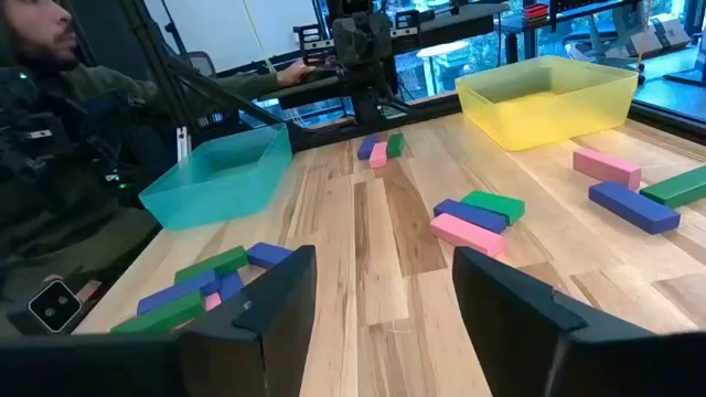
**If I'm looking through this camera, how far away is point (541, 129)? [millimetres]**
491

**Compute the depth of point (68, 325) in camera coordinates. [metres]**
0.378

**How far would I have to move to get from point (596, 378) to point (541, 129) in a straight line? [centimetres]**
50.1

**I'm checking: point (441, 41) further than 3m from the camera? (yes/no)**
No.

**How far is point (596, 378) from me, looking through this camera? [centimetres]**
5.3

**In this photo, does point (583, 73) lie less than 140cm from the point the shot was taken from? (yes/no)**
Yes.

